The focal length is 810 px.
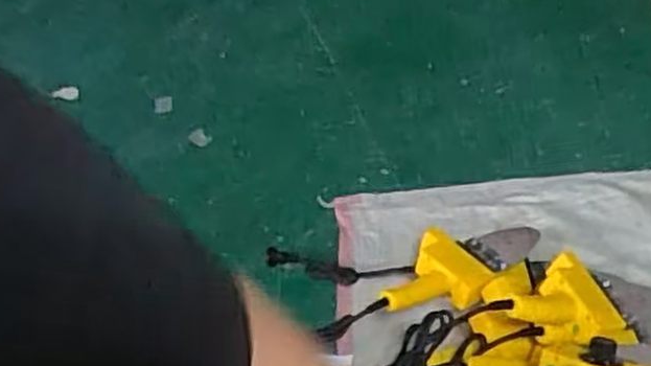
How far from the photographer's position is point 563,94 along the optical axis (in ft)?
4.851

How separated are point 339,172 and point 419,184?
146 millimetres

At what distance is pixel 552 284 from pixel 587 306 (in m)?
0.055

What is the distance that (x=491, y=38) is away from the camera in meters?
1.575

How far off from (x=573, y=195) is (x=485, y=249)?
9.49 inches

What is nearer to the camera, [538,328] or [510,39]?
[538,328]

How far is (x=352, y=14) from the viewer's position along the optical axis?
5.410 feet

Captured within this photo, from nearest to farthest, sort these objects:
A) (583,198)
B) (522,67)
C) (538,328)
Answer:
(538,328) → (583,198) → (522,67)

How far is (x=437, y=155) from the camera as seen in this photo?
1.390m

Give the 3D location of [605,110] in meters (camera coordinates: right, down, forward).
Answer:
(0.515, -0.135, 1.437)

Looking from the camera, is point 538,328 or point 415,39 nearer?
point 538,328

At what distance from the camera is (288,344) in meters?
0.235

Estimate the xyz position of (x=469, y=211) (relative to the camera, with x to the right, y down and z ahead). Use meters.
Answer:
(0.239, 0.047, 1.313)

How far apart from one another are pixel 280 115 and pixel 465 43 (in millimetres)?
386

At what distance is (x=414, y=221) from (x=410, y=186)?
0.249 ft

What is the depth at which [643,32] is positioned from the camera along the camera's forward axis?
1.549 m

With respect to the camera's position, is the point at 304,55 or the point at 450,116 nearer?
the point at 450,116

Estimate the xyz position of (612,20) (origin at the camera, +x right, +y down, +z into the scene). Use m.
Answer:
(0.575, -0.327, 1.571)

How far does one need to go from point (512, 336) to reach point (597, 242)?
35.9 centimetres

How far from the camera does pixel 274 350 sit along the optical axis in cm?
23.0

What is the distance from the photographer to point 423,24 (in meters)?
1.594

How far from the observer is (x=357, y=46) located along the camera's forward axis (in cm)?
161.1

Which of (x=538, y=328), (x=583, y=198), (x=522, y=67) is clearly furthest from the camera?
(x=522, y=67)
